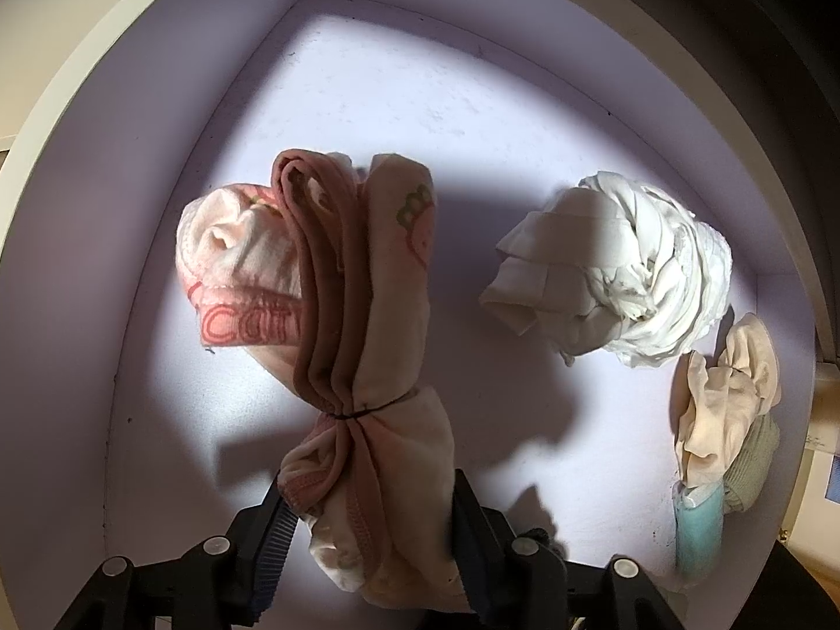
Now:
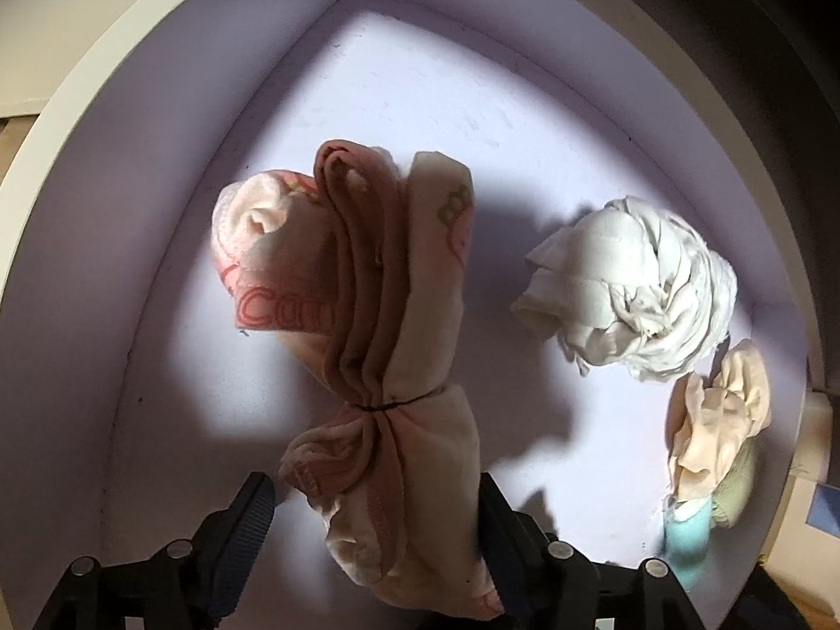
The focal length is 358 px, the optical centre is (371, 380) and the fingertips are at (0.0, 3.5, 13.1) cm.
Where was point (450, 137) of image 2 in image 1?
[412, 132]
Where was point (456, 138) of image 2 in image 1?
[419, 131]
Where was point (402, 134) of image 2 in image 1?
[362, 135]
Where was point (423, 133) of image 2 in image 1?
[384, 131]
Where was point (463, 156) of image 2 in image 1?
[426, 150]
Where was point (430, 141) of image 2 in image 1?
[391, 139]
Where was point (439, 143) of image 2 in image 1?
[400, 140]
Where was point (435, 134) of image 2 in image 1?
[397, 130]
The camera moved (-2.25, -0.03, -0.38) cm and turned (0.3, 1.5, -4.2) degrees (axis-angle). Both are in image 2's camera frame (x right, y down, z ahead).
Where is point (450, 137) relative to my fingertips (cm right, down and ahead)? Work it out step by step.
Same point in image 1: (412, 132)
Lens distortion: too large to triangulate
Estimated depth ≈ 14.5 cm
Right of the camera ≈ 3.9 cm
Down from the camera ≈ -12.1 cm
From the fingertips = (right, down, depth) − fingertips = (3.9, -12.1, 14.5) − (0.0, 3.5, 13.1) = (3.9, -15.6, 1.4) cm
Between the fingers? no
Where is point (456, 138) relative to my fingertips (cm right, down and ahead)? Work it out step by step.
Same point in image 1: (419, 131)
Lens distortion: too large to triangulate
Estimated depth ≈ 14.6 cm
Right of the camera ≈ 4.3 cm
Down from the camera ≈ -12.2 cm
From the fingertips = (right, down, depth) − fingertips = (4.3, -12.2, 14.6) − (0.0, 3.5, 13.1) = (4.3, -15.7, 1.5) cm
Between the fingers? no
